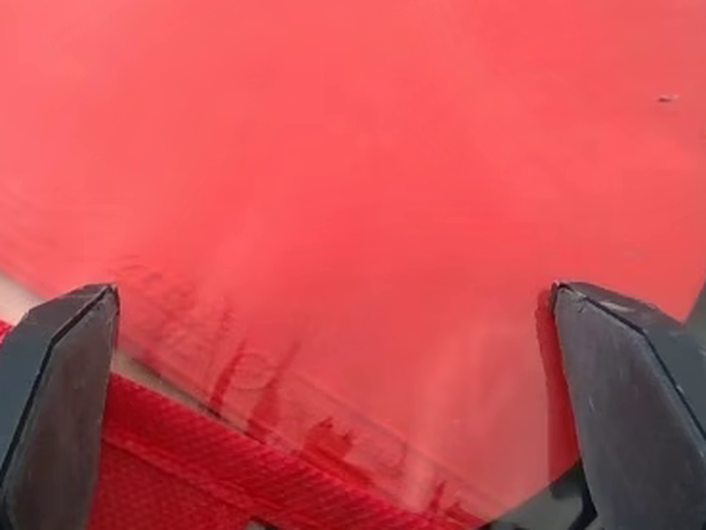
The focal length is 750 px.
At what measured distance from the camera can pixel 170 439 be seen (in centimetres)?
13.0

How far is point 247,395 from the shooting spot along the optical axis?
0.14 meters

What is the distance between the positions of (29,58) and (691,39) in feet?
0.47

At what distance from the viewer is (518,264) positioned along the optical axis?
0.15m

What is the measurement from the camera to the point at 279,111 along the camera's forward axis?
0.16 meters

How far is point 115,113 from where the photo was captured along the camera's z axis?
152 millimetres

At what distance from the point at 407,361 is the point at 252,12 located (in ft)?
0.27

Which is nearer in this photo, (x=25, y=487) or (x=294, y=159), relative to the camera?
(x=25, y=487)

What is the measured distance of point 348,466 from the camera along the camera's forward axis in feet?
0.46

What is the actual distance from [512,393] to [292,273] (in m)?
0.05

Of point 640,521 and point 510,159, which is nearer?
point 640,521

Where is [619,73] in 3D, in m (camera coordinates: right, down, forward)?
(0.056, -0.041, 0.164)

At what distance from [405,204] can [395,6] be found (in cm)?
4.5

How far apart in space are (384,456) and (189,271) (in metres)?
0.05

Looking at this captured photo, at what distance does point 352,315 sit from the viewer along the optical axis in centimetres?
14.7

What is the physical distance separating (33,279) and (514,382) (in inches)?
3.74

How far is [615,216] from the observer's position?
6.14 inches

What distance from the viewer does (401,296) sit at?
148 millimetres

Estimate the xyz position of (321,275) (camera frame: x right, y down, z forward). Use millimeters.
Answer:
(-6, 2, 148)

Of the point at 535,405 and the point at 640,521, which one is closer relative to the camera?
the point at 640,521

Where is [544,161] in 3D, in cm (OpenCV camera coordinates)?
(3.9, -2.1, 15.9)
